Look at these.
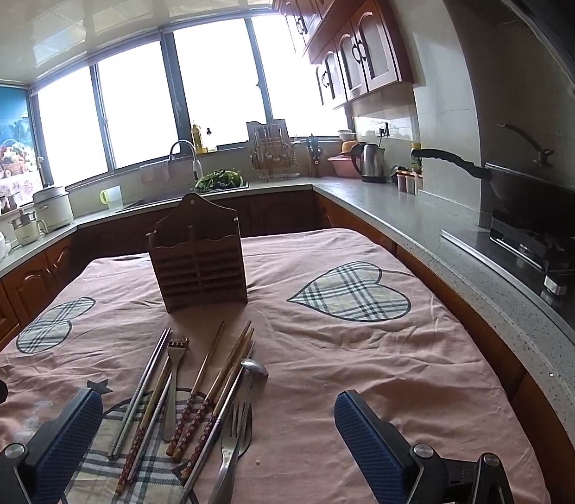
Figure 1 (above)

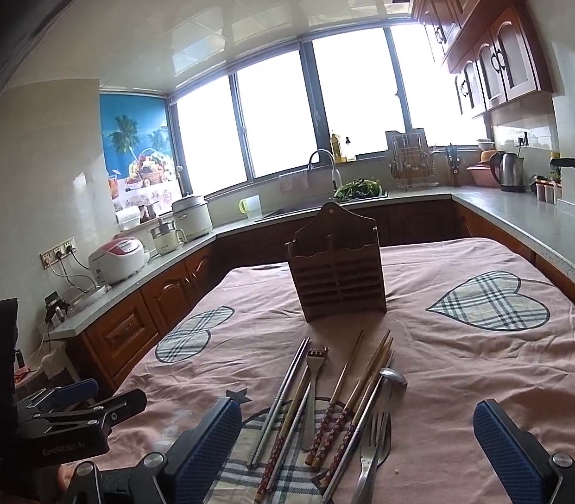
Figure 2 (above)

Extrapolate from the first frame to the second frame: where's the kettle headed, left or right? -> Right
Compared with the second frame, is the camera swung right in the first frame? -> Yes
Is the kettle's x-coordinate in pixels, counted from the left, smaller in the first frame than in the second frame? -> Yes
